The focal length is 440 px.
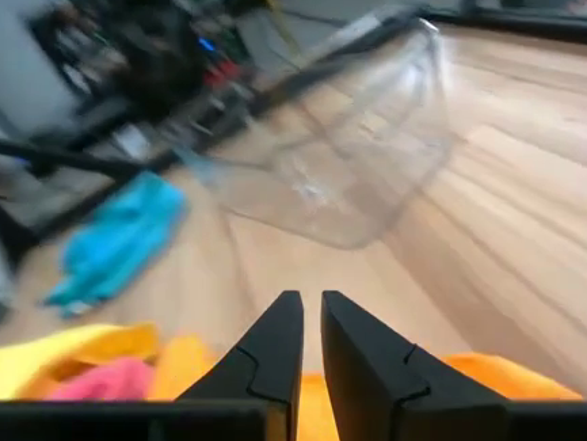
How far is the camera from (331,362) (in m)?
0.097

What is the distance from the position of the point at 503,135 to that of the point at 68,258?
0.506 m

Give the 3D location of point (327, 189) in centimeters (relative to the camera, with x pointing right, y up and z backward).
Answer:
(3.3, 3.0, -43.5)

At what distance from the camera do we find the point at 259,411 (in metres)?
0.035

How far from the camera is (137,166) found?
0.673m

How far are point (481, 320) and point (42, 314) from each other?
1.554 feet

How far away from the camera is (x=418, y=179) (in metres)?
0.383

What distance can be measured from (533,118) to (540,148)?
0.046 meters

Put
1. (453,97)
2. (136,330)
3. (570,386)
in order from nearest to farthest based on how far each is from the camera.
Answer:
(570,386) < (136,330) < (453,97)

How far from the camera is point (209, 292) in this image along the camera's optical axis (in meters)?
0.389

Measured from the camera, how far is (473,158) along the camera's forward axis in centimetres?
37.3

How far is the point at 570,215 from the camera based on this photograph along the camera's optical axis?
286 mm

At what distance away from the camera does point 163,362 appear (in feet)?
0.926

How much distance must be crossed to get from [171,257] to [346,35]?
0.513 meters

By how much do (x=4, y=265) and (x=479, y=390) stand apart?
731mm

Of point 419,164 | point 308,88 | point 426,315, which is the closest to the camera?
point 426,315

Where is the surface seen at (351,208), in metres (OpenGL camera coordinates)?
(0.051, 0.011, -0.394)

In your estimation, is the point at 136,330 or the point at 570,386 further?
the point at 136,330

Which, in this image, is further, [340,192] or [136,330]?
[340,192]

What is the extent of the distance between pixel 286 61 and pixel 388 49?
207 mm

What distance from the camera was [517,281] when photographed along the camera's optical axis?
0.865 ft

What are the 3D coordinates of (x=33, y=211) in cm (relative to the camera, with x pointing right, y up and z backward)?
(-47.6, 1.8, -78.4)

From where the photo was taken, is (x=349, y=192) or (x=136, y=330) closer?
(x=136, y=330)
